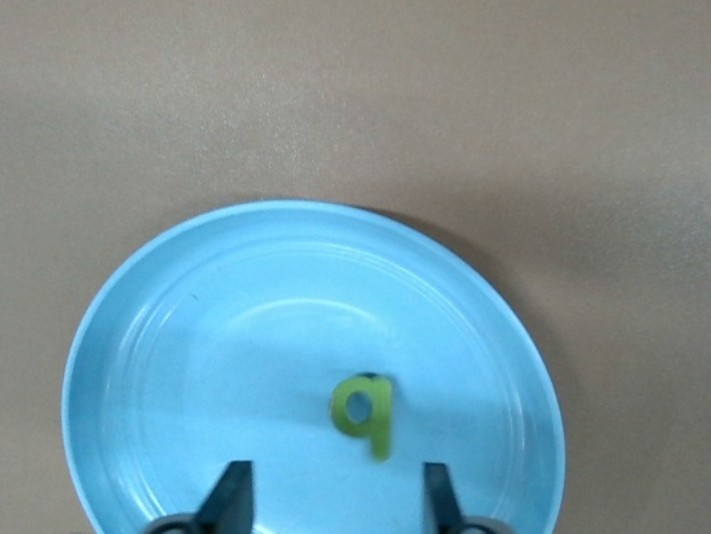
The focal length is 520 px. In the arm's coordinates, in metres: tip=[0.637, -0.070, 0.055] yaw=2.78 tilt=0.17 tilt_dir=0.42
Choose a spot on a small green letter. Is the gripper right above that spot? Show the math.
Small green letter: pixel (371, 425)
Where the gripper would land: (357, 438)
Gap right in the picture ≈ 0.006 m
Gap up in the picture ≈ 0.007 m
Picture right, in the arm's axes = (cos(yaw), sin(yaw)) = (cos(2.78), sin(2.78)) = (-0.935, 0.354)
Picture up, in the arm's axes = (-sin(yaw), cos(yaw)) = (-0.354, -0.935)
Move = gap right × picture right + gap up × picture up = 0.006 × (-0.935, 0.354) + 0.007 × (-0.354, -0.935) = (-0.008, -0.004) m
New position = tip + move = (0.637, -0.070) + (-0.008, -0.004) = (0.629, -0.074) m
Length of the move = √((-0.008)² + (-0.004)²) = 0.009 m
Lined up (within 0.02 m)? 0.009 < 0.02, so yes
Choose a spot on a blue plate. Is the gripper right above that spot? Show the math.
Blue plate: pixel (214, 349)
Where the gripper would land: (357, 438)
Gap right in the picture ≈ -0.060 m
Gap up in the picture ≈ 0.036 m
Picture right, in the arm's axes = (cos(yaw), sin(yaw)) = (cos(2.78), sin(2.78)) = (-0.935, 0.354)
Picture up, in the arm's axes = (-sin(yaw), cos(yaw)) = (-0.354, -0.935)
Move = gap right × picture right + gap up × picture up = -0.060 × (-0.935, 0.354) + 0.036 × (-0.354, -0.935) = (0.043, -0.055) m
New position = tip + move = (0.637, -0.070) + (0.043, -0.055) = (0.680, -0.125) m
Length of the move = √(0.043² + (-0.055)²) = 0.070 m
Lined up (within 0.02 m)? 0.070 ≥ 0.02, so no
